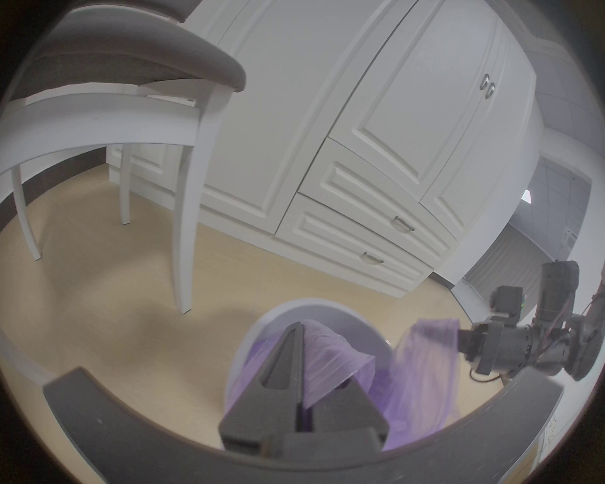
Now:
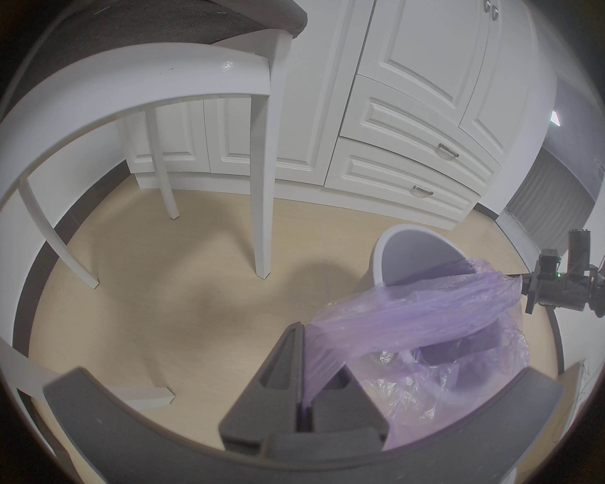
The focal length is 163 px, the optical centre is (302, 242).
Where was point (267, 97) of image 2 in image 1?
[191, 148]
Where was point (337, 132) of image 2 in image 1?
[296, 188]
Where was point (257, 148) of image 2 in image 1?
[180, 192]
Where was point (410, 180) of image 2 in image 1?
[361, 246]
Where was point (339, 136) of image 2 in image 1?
[298, 192]
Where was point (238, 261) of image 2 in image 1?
[164, 288]
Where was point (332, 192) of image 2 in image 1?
[282, 242]
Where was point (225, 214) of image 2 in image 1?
[172, 236]
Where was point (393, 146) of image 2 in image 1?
[348, 211]
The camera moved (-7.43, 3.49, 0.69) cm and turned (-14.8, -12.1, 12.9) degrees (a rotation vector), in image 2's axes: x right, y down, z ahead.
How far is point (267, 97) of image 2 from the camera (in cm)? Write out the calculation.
Match in image 1: (191, 148)
Lens distortion: too large to triangulate
Depth by eye ≈ 12.6 cm
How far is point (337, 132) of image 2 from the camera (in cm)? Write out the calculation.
Match in image 1: (296, 188)
Lens distortion: too large to triangulate
Depth by eye ≈ 41.6 cm
